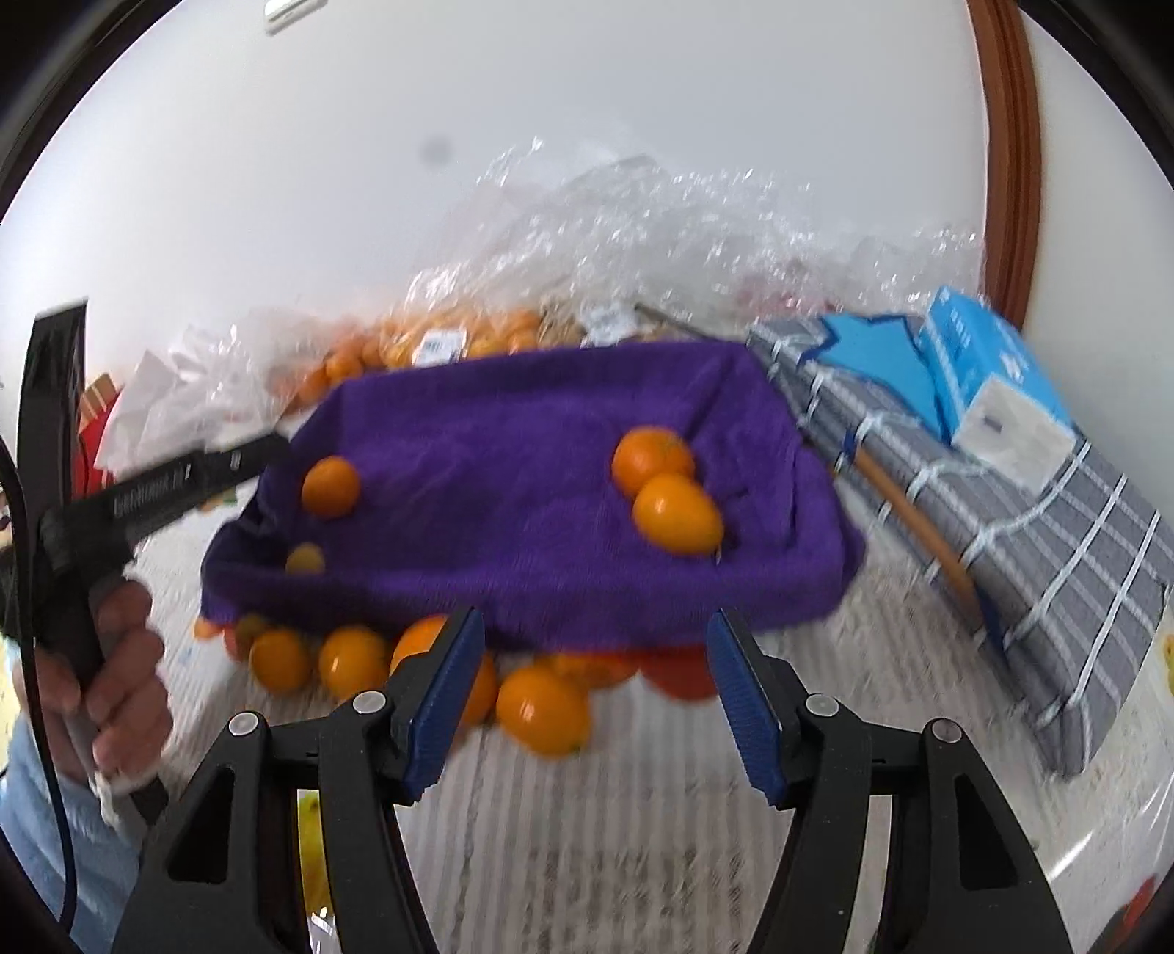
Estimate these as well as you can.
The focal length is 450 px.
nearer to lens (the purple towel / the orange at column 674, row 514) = orange
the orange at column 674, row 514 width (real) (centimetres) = 4
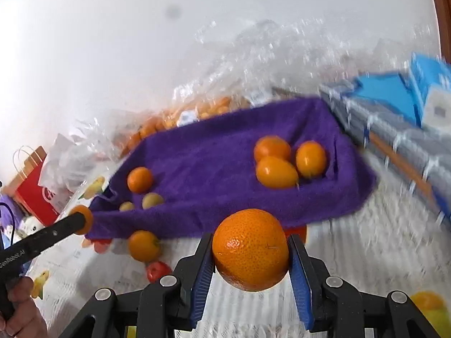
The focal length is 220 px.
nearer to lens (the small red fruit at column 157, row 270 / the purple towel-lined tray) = small red fruit
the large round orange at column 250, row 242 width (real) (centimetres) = 3
